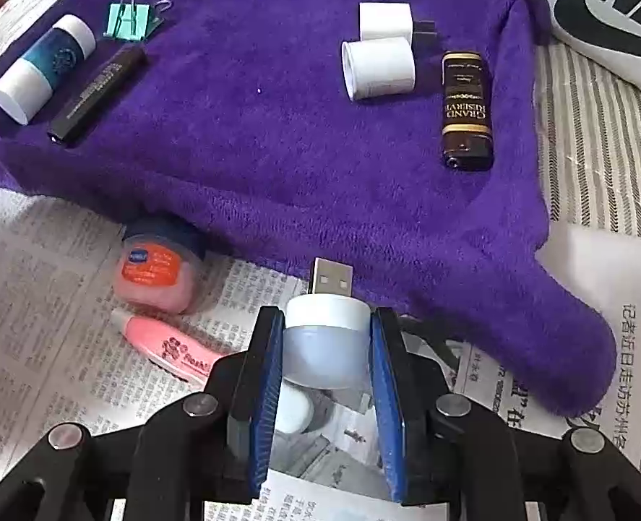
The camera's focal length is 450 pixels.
Prompt: Estimate how far from the lens the USB plug at pixel (327, 331) is. [cm] Round it.
Response: 11

Prompt: Is the gap between the camera and the point at (316, 450) smaller than 30 centimetres?
Response: yes

Prompt: Which one is closer up, the point at (283, 4) or the point at (196, 205)?
Response: point at (196, 205)

Prompt: By what amount is the point at (358, 77) deeper than the point at (467, 366) in cm? Round it.
Response: 4

Prompt: Depth of the point at (289, 414) from the viewer in cm? Round it.
Response: 14

Prompt: From the camera, how far is the point at (11, 307) in cm? Round it.
Response: 18

